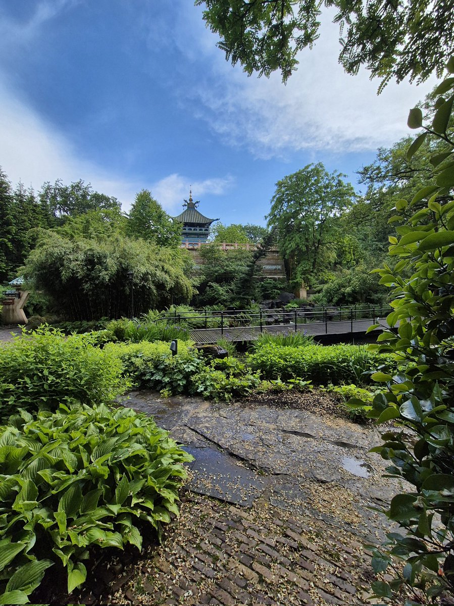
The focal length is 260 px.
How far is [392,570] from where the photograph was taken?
4.00 ft

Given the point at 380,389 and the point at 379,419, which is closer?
the point at 379,419

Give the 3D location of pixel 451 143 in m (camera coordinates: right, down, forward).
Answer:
(0.43, -0.30, 0.49)

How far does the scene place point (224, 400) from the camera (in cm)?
342

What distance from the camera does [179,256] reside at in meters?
13.5

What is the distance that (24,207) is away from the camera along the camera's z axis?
63.4 ft

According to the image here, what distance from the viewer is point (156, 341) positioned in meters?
6.06

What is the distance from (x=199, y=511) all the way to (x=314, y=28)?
136 inches

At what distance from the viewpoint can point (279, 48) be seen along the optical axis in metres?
1.95

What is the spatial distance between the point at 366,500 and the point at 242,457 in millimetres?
919

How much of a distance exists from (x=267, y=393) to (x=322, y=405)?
727mm

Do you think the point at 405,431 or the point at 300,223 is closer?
the point at 405,431

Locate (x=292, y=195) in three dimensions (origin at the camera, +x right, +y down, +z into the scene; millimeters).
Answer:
(4426, -7235, 17422)

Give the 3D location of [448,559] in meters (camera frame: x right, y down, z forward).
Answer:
(0.41, 0.48, 0.48)

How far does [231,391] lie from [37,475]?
2.51m

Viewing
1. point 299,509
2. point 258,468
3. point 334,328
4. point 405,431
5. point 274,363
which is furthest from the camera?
point 334,328

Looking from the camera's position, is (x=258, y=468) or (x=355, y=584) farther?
(x=258, y=468)

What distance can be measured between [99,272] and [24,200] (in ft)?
56.7

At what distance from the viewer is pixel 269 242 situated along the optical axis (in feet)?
51.5

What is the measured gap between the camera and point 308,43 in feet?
6.48

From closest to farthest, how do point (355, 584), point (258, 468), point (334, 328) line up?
point (355, 584) < point (258, 468) < point (334, 328)

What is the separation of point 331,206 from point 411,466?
738 inches

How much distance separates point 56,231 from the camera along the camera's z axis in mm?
11812
